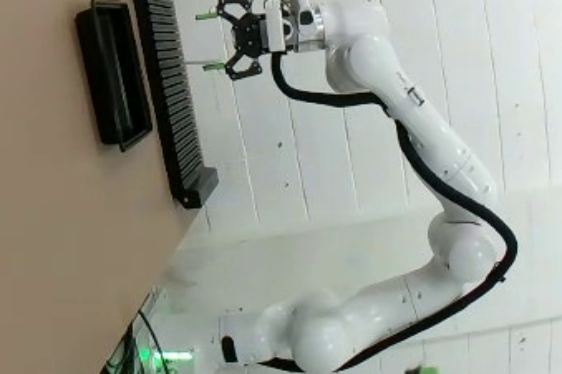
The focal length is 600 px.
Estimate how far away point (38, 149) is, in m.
0.553
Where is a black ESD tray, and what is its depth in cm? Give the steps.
Pixel: (103, 25)
Opposite edges: (99, 1), (128, 147)
Span in the image = sqrt((128 - 99)^2 + (147 - 1)^2) = 149 px
True span: about 19.0 cm
Distance = focal length * true span / span in the image = 600 * 19.0 / 149 = 76.5 cm
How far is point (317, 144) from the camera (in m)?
2.118
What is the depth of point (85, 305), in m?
0.610
